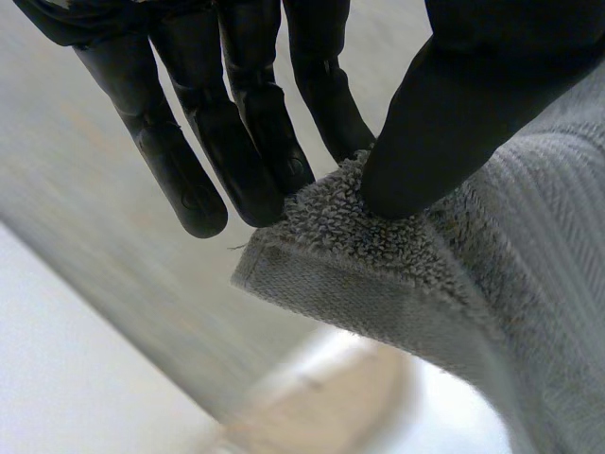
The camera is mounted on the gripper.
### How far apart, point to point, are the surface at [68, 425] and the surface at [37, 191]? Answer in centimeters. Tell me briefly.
approx 40.5 cm

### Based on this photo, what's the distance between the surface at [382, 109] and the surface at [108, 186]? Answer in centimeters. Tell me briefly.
About 54.4 cm.

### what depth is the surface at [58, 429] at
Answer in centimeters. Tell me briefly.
47.3 cm, roughly.

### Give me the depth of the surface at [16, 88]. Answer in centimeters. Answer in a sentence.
The surface at [16, 88] sits about 63.7 cm away.

